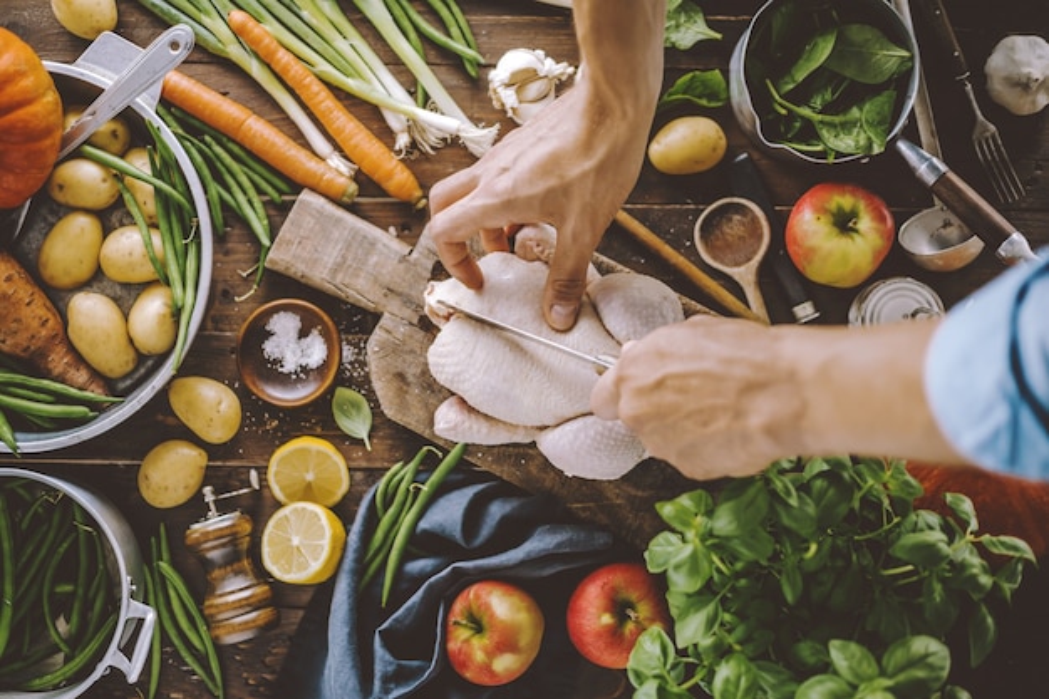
### I'm wondering how far the orange carrot at [257, 136] is from the knife at [533, 337]. Answer in a sentence.
The estimated distance from the orange carrot at [257, 136] to the knife at [533, 337] is 27.8 cm.

### Planning a pinch grasp on the green bean at [416, 517]: how wide is it? Answer in a sentence.
In reality, the green bean at [416, 517] is 1.0 cm wide.

### How far should the jaws open to grab the orange carrot at [257, 136]? Answer in a sentence.
A grasp on the orange carrot at [257, 136] requires a jaw opening of about 2.5 cm.

### In actual size, not how it looks in the picture, is the orange carrot at [257, 136] or the green bean at [416, 517] bigger? Answer in a sentence.
Measured along its longest side, the larger of the orange carrot at [257, 136] and the green bean at [416, 517] is the orange carrot.

